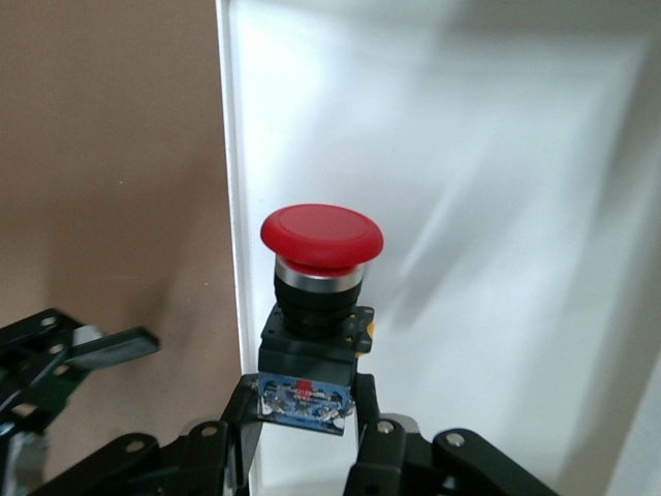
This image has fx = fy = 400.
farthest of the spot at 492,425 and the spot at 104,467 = The spot at 492,425.
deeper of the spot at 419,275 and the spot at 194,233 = The spot at 194,233.
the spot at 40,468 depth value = 263 millimetres.
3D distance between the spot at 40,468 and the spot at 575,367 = 368 millimetres.
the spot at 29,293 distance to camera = 371 millimetres.
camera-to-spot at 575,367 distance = 276 millimetres.
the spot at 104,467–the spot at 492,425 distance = 279 millimetres.
